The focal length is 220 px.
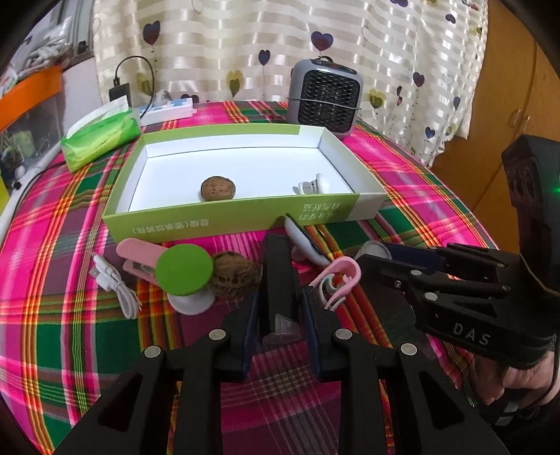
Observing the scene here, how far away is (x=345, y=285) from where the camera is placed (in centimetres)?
13.3

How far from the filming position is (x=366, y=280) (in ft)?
0.519

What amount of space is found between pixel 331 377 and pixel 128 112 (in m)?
0.405

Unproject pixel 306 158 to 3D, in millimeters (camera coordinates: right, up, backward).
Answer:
(35, 104, -265)

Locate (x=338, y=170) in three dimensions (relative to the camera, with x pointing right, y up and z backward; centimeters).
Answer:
(7.4, 8.4, -25.4)

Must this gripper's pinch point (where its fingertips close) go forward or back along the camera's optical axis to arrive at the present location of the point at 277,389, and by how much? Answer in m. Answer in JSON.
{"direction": "back", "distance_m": 0.031}

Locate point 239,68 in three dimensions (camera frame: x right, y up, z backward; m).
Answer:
(-0.097, 0.411, -0.396)

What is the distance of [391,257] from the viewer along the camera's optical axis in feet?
0.512

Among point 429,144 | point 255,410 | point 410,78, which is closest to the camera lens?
point 255,410

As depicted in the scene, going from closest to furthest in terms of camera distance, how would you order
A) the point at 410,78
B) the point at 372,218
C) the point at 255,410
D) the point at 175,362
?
1. the point at 175,362
2. the point at 255,410
3. the point at 372,218
4. the point at 410,78

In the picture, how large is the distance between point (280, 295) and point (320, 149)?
24.6cm

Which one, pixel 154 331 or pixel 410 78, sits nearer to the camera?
pixel 154 331

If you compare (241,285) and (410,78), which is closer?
(241,285)

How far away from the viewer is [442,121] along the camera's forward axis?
596mm

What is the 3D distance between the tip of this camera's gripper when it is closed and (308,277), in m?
0.031

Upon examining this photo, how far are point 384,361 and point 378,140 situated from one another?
46.0 centimetres

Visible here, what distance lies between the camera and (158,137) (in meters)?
0.209

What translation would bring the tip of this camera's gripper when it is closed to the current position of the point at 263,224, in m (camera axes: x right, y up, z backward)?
(-0.012, 0.045, -0.036)

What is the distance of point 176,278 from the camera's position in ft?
0.341

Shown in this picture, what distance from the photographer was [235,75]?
0.409 m

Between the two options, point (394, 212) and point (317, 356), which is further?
point (394, 212)

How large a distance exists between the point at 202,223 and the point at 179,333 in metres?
0.078

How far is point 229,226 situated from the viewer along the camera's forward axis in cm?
15.8

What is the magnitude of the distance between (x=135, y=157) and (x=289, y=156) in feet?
0.607

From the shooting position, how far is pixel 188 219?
14.0 cm

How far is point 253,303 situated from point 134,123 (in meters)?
0.322

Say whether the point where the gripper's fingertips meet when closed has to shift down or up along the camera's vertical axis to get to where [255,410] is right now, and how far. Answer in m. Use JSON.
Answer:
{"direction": "down", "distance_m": 0.059}
